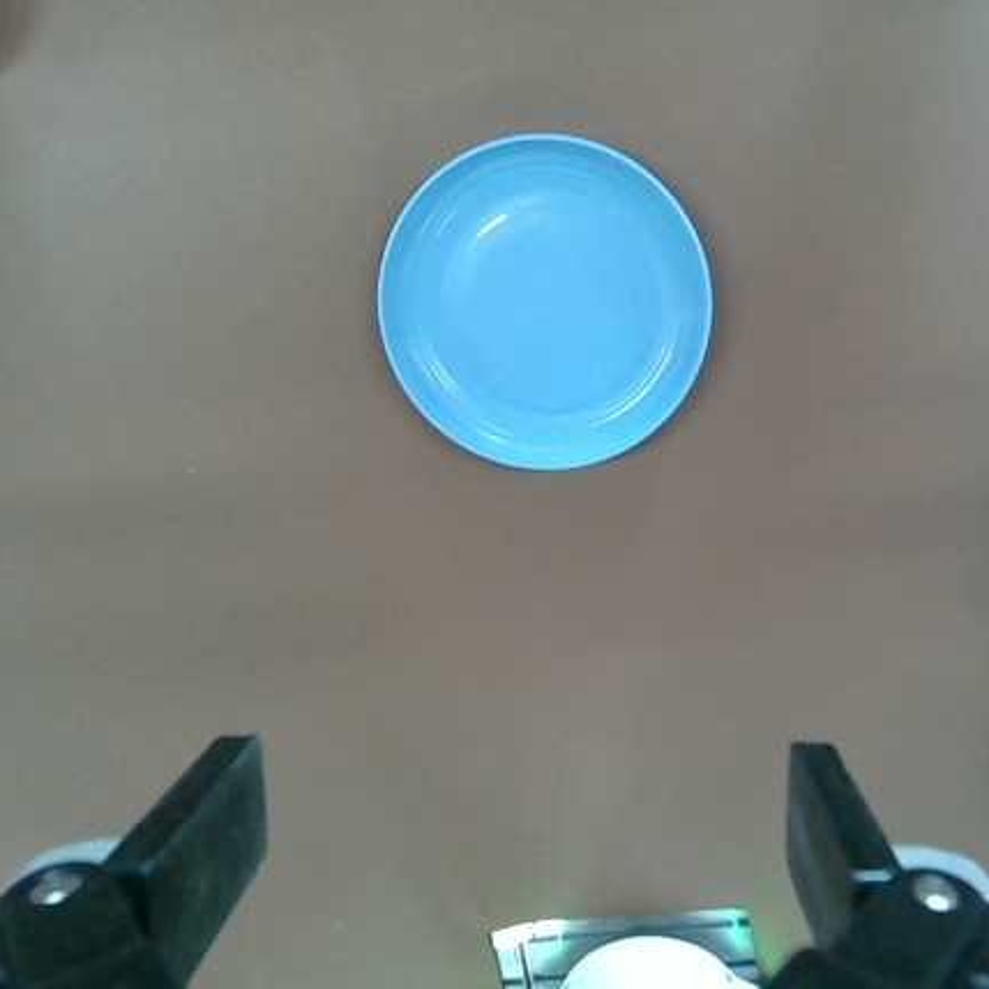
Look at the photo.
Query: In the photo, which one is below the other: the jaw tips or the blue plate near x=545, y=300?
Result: The jaw tips.
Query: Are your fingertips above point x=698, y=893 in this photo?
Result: Yes.
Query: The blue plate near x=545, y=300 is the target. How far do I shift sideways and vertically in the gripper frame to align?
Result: Left 1.5cm / up 9.9cm.
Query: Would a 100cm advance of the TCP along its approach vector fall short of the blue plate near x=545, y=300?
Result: No.
